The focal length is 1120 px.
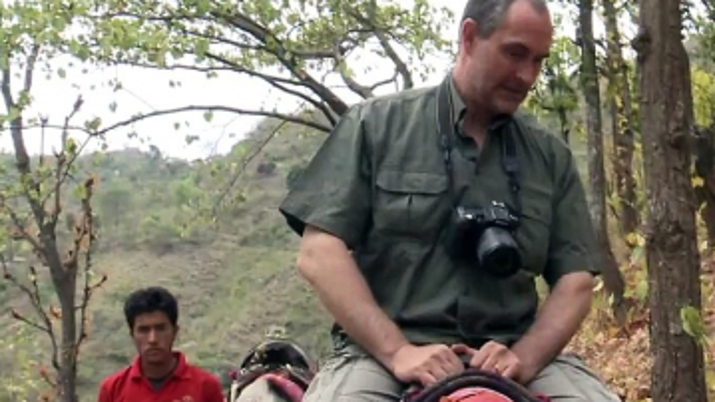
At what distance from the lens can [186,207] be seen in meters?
16.4

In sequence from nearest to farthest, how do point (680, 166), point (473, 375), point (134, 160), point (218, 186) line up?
point (473, 375), point (680, 166), point (218, 186), point (134, 160)

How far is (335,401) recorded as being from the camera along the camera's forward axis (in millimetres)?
2601

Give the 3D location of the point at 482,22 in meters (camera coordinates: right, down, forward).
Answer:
(0.32, -0.45, 2.81)

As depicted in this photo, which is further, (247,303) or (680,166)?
(247,303)

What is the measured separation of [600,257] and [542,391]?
597 mm

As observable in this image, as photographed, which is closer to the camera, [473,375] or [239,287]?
[473,375]

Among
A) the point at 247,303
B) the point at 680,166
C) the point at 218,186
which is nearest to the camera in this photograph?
the point at 680,166

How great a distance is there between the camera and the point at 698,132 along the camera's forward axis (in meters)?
10.2

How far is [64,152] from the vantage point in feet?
47.5

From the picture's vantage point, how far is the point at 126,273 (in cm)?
4638

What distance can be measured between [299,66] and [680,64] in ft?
32.2

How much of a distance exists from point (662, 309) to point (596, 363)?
4960mm

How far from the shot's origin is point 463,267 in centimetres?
288

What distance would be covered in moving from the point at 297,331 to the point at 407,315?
3341cm

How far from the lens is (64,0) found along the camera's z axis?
13269mm

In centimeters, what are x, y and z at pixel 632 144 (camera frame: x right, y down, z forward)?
(301, -63, 1205)

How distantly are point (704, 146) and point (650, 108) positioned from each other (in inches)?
197

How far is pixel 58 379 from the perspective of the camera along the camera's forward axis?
16372mm

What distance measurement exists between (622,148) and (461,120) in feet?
31.4

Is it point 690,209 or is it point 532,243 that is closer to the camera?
point 532,243

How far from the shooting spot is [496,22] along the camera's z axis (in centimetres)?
277

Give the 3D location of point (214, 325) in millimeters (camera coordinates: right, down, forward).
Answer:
(-5230, 4580, 41451)
